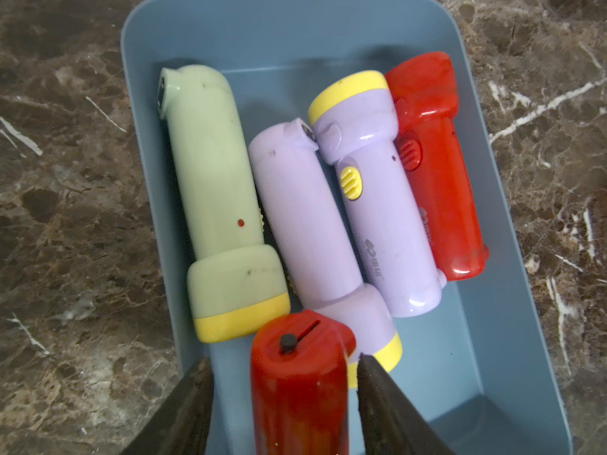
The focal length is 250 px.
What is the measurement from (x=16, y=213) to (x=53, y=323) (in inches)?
2.20

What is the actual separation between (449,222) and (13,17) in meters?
0.265

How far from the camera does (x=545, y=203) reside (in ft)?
0.742

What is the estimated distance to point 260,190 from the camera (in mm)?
129

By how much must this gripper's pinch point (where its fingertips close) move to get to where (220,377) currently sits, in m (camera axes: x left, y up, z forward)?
(0.038, -0.027, 0.042)

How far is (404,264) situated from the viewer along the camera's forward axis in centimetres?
13.6

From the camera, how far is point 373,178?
136 mm

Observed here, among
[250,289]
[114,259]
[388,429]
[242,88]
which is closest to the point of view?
[388,429]

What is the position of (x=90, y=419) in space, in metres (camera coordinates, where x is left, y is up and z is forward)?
(0.107, -0.090, 0.120)

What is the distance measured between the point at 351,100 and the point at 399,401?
120 mm

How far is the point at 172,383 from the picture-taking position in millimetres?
132

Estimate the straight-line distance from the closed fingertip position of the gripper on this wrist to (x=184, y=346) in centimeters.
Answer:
4.3

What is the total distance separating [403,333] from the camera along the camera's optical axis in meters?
0.172

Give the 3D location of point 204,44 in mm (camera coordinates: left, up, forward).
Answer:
(55, 95, 137)

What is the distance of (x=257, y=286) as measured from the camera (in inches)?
4.24

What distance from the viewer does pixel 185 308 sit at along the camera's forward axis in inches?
4.34

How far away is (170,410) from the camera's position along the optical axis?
66 millimetres

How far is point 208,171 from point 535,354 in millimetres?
201

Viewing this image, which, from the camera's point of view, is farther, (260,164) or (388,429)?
(260,164)

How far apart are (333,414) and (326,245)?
0.063 meters

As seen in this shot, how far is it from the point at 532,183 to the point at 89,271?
0.321 m

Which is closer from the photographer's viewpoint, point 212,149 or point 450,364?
point 212,149

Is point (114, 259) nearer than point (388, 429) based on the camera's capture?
No

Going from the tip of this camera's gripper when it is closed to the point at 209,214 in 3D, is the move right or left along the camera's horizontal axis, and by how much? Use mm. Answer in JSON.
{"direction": "left", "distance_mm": 34}

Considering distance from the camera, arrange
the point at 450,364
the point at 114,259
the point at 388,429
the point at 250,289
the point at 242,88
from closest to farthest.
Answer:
the point at 388,429, the point at 250,289, the point at 114,259, the point at 242,88, the point at 450,364

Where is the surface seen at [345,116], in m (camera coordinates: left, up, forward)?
(-0.021, 0.053, 0.132)

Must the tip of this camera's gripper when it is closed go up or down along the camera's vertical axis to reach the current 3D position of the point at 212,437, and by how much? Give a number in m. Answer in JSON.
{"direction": "down", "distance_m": 0.043}
